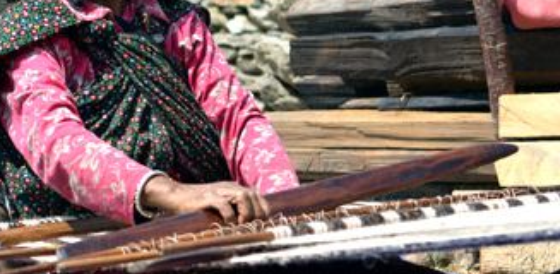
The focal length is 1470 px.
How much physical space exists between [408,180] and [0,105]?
1.05 metres

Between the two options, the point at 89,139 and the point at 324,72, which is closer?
the point at 89,139

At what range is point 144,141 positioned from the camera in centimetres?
358

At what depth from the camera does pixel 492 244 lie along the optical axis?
243 centimetres

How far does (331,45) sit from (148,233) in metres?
3.80

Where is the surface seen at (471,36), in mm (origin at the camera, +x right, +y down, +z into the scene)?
(776, -405, 5969)

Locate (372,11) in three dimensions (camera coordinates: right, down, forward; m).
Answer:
(0.40, -0.55, 6.39)

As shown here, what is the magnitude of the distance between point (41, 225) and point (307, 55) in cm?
338

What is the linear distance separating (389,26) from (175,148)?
2.85 m

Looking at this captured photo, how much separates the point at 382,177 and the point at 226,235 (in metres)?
0.59

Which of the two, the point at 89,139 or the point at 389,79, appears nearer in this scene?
the point at 89,139

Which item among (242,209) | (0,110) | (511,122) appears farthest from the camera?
(511,122)

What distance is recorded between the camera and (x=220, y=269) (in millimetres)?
2959

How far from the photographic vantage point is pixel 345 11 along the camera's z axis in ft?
21.3

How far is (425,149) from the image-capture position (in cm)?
602

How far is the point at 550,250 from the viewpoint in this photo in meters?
5.62

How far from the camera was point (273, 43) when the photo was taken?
33.9ft

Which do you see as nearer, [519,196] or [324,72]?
[519,196]

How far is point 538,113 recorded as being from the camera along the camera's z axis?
5583 millimetres

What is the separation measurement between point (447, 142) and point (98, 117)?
8.41 ft

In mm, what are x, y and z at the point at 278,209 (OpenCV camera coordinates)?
(-4, 150, 3031)

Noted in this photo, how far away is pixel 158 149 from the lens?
3590mm

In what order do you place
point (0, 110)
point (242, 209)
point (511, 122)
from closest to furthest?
point (242, 209) < point (0, 110) < point (511, 122)
